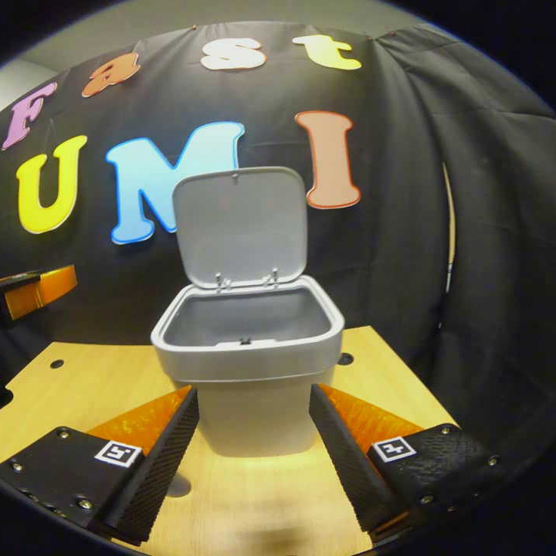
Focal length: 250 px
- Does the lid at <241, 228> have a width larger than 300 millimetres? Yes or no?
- No
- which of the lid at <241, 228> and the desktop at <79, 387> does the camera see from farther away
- The desktop
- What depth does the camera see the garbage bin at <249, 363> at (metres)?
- 0.230 metres
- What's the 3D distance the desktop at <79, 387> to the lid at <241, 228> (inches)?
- 24.1 inches
